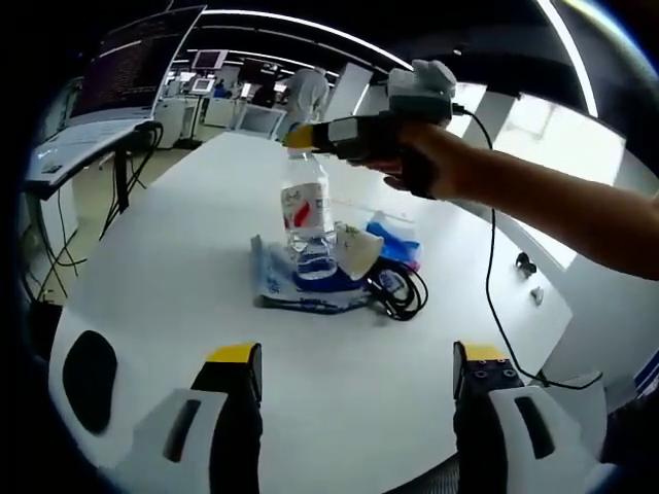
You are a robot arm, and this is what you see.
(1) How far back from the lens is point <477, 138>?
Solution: 244.7 centimeters
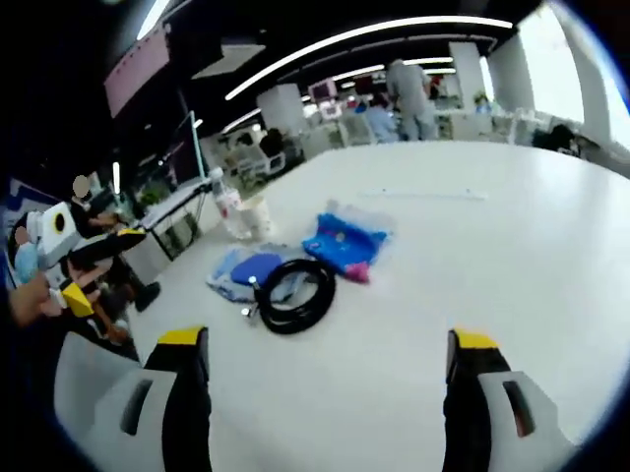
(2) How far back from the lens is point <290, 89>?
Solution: 476.6 centimeters
